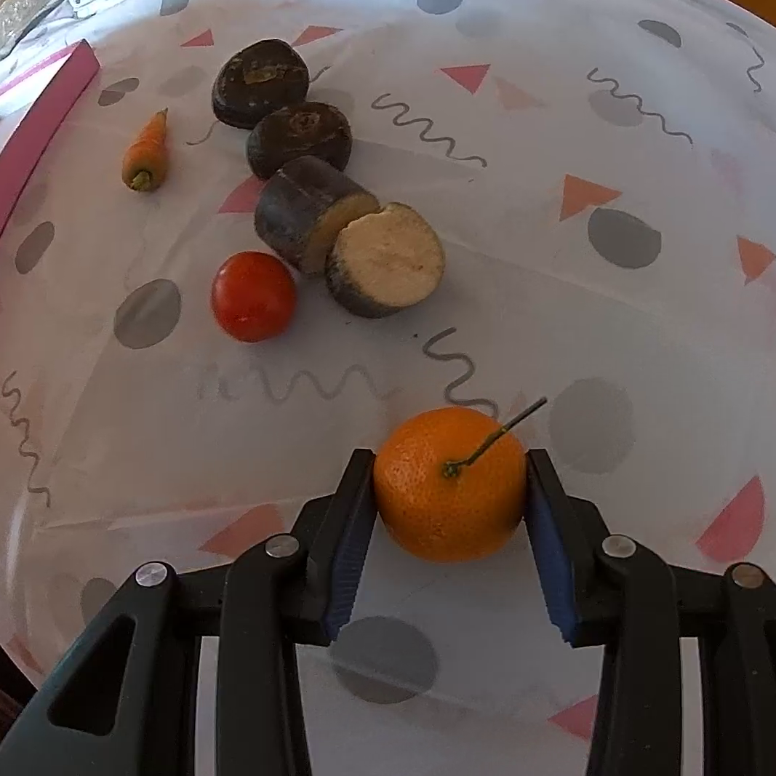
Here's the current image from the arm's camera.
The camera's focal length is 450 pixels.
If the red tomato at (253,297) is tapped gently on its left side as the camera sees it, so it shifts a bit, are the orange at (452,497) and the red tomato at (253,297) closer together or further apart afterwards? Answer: closer together
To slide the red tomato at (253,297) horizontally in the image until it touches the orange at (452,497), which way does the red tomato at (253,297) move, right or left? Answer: right
